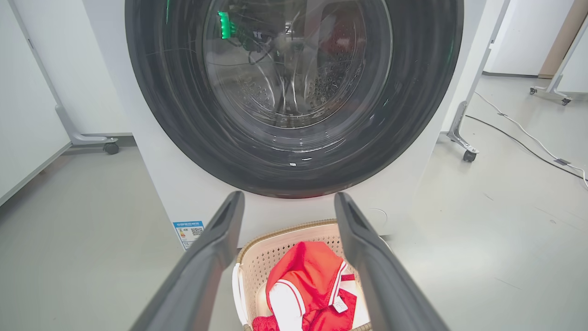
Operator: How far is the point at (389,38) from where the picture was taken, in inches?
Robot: About 13.9 in.
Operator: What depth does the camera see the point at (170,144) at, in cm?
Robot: About 39.6 cm.
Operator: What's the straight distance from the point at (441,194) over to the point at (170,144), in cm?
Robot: About 87.0 cm.
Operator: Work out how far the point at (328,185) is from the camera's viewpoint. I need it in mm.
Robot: About 434 mm.
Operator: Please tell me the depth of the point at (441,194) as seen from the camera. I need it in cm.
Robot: About 81.3 cm.
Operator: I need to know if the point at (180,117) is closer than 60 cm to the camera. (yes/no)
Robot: Yes.
